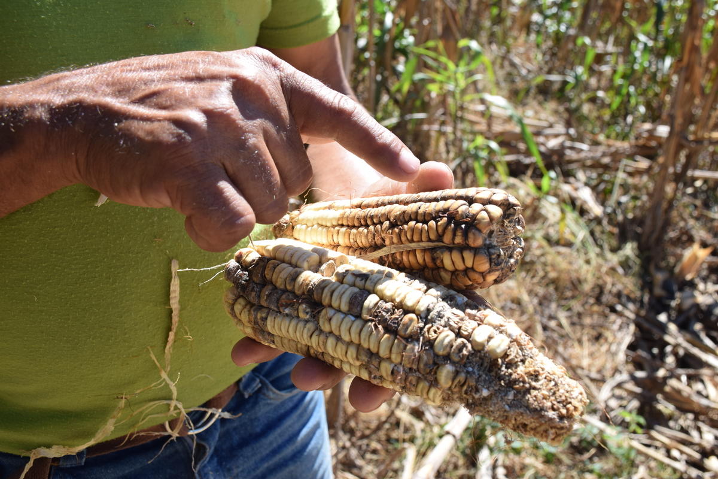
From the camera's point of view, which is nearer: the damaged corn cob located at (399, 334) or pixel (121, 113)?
pixel (121, 113)

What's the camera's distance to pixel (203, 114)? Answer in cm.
about 33.2 centimetres

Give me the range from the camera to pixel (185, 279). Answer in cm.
about 43.9 centimetres

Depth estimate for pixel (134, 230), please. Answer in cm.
about 41.0 centimetres

